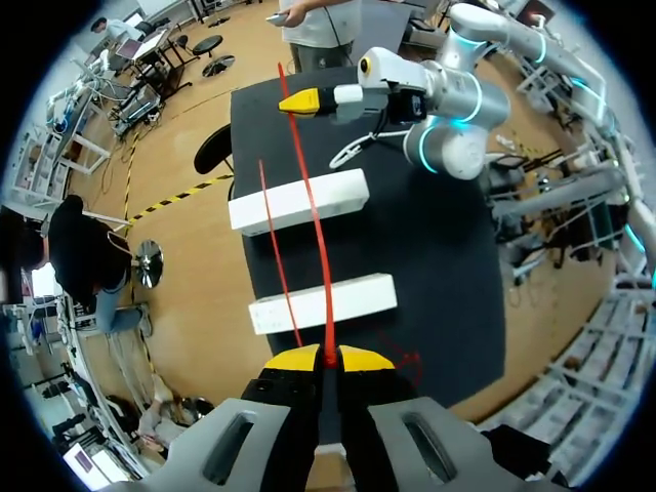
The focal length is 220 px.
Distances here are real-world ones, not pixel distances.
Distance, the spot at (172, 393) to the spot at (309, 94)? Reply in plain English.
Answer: Going straight from the spot at (172, 393) to the spot at (309, 94) covers 215.0 centimeters.
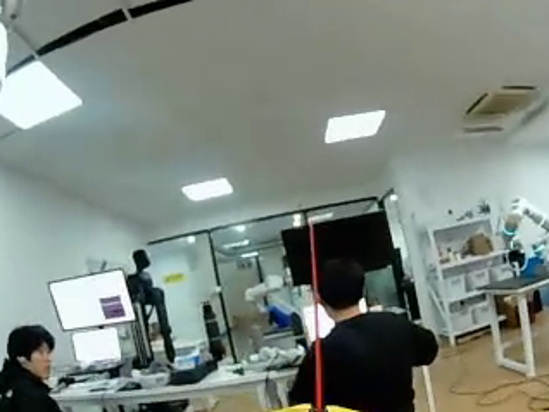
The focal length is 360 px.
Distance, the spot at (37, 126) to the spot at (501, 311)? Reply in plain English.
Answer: Going straight from the spot at (37, 126) to the spot at (501, 311) covers 516.2 centimeters.
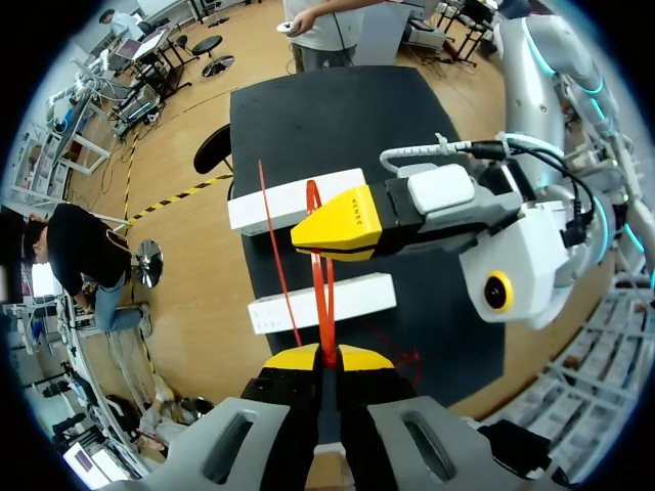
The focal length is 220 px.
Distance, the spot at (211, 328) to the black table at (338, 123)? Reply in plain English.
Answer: Going straight from the spot at (211, 328) to the black table at (338, 123) covers 139.9 centimeters.
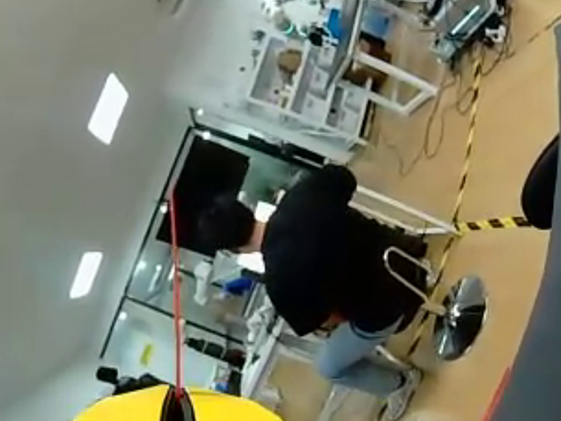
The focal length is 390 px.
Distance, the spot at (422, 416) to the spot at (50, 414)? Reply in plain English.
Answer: Going straight from the spot at (422, 416) to the spot at (50, 414) covers 384.6 centimeters.
